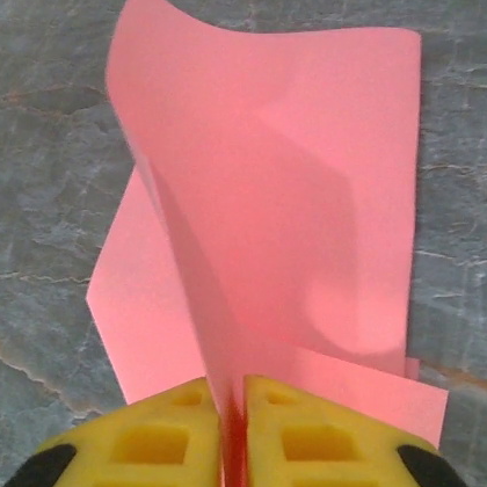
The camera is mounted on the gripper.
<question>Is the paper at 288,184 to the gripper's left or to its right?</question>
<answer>The lateral correction needed for the paper at 288,184 is to the right.</answer>
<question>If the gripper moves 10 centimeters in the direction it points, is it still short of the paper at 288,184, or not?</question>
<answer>No.</answer>
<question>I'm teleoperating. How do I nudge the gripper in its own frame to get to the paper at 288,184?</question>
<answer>In the gripper's own frame, the offset from the fingertips to the paper at 288,184 is 1.6 centimeters to the right, 2.4 centimeters up and 6.0 centimeters forward.</answer>
